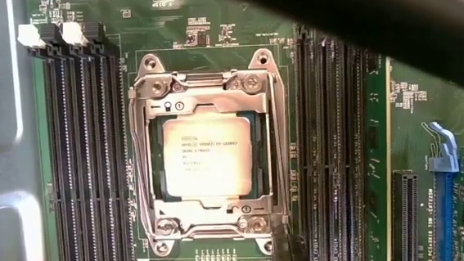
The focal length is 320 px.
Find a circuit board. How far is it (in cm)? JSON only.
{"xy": [204, 20], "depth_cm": 15.7}
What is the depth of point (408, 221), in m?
0.15
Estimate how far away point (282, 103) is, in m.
0.16
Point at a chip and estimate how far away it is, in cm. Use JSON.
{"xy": [205, 155], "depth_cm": 15.5}
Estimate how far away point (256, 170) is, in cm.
15.7
